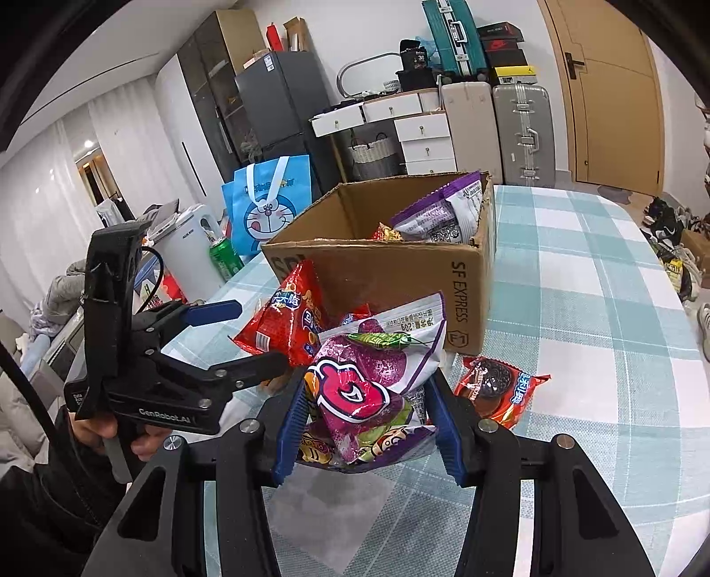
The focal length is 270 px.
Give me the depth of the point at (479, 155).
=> The camera is 5.2 ft from the point at (479, 155).
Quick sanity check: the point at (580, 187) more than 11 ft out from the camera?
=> No.
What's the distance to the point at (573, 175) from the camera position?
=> Roughly 5.4 ft from the viewpoint.
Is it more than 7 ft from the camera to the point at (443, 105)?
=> No.
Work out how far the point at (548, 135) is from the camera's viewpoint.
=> Depth: 3.9 ft.
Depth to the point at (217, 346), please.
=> Maybe 1.2 ft.
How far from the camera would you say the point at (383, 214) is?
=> Close to 1.2 ft.
